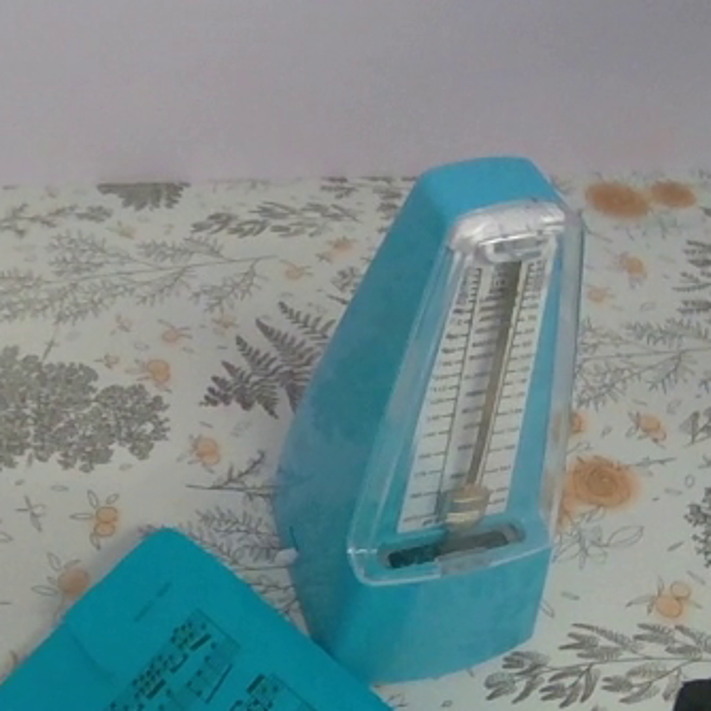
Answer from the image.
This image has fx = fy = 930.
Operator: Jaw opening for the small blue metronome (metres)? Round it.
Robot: About 0.10 metres across.
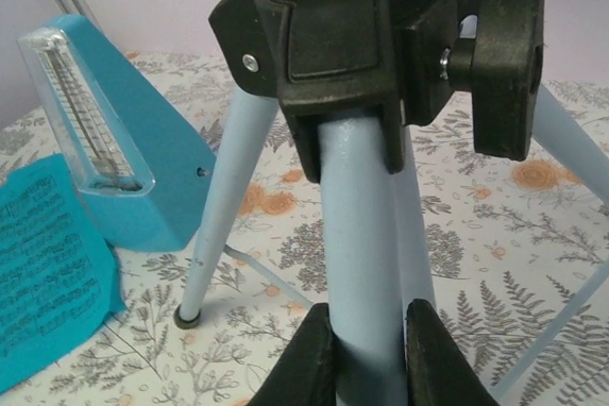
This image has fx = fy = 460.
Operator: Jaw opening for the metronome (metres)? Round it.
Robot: About 0.10 metres across.
